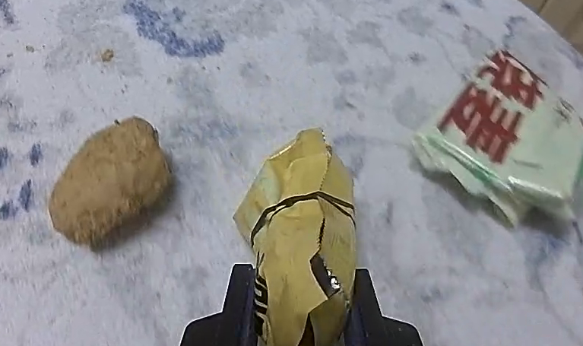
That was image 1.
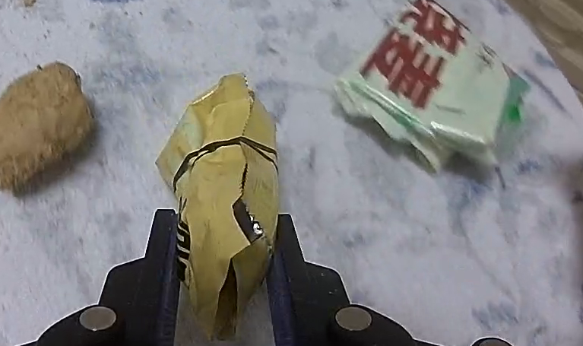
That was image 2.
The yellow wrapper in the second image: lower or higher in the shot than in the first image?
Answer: higher
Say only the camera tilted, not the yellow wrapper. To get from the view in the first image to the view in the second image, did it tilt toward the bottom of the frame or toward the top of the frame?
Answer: toward the bottom of the frame
